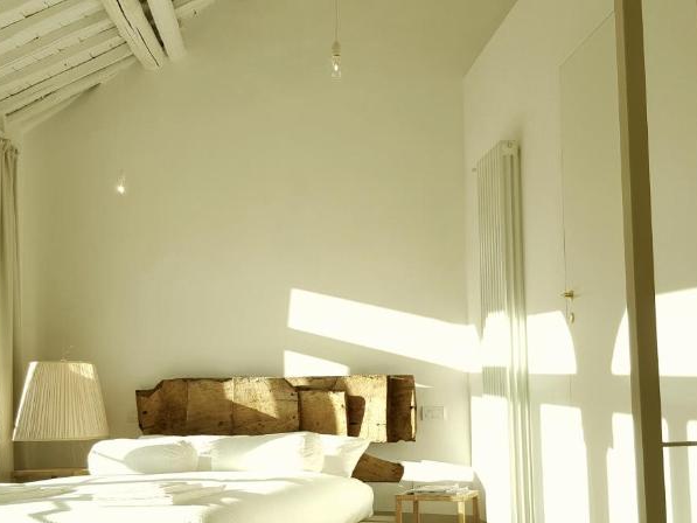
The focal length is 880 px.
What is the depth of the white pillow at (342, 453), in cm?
564.5
